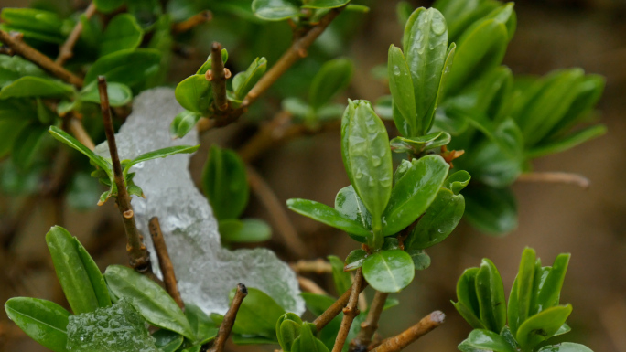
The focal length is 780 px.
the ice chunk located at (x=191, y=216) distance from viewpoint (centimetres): 16.1
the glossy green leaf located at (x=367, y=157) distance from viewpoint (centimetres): 12.2
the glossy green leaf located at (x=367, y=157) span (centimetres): 2.0
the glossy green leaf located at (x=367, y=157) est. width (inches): 0.3
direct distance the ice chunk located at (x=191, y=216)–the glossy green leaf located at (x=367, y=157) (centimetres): 5.3
